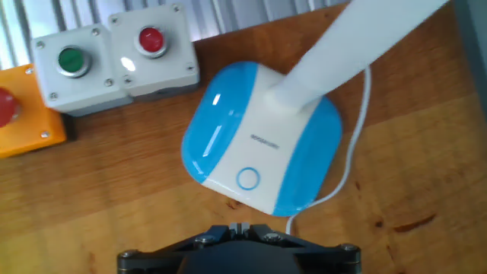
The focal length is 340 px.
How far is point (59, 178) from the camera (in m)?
0.395
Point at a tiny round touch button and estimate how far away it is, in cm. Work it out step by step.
Position in the image: (247, 176)
Opposite edges: (237, 178), (259, 178)
Span in the image = 259 − 237 = 22 px
Actual span ≈ 2.6 cm
Distance = focal length × actual span / span in the image = 340 × 2.6 / 22 = 40.2 cm
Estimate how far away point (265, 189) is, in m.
0.390
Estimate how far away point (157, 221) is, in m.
0.404
